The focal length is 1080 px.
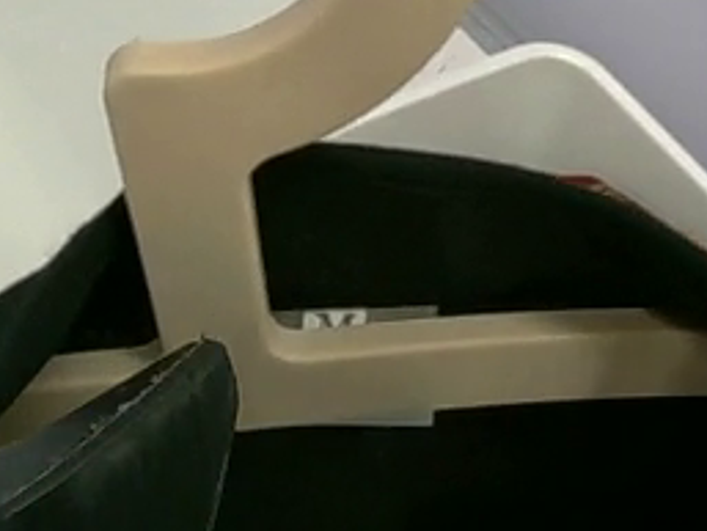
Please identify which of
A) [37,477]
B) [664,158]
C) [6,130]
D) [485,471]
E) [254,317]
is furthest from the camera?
[6,130]

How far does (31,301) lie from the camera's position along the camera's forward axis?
15.8 cm

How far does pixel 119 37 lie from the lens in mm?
824

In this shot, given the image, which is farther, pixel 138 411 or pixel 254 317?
pixel 254 317

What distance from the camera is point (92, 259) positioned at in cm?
15.7

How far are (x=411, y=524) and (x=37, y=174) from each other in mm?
600

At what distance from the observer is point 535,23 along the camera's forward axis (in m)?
0.942

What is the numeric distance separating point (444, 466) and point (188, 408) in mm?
65

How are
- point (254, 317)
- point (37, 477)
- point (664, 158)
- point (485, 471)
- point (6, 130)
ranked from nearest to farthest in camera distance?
point (37, 477), point (254, 317), point (485, 471), point (664, 158), point (6, 130)

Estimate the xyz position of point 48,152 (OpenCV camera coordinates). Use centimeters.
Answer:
(-20.0, -7.6, 75.2)

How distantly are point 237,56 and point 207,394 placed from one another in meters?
0.042

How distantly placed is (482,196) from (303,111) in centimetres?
3.3

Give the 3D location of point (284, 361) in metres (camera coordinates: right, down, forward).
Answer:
(-0.010, 0.014, 0.162)

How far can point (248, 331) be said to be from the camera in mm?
159

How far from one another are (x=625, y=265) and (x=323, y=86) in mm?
55

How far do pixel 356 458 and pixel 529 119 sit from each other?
1.728 feet

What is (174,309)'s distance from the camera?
0.516ft

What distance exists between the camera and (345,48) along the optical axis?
13.3 cm

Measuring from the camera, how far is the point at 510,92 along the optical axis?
0.659 metres

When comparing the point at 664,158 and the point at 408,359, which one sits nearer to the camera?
the point at 408,359

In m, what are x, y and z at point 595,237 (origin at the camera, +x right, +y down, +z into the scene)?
(0.036, -0.004, 0.158)

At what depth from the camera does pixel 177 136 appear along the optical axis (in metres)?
0.141

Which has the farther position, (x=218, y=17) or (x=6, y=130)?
(x=218, y=17)
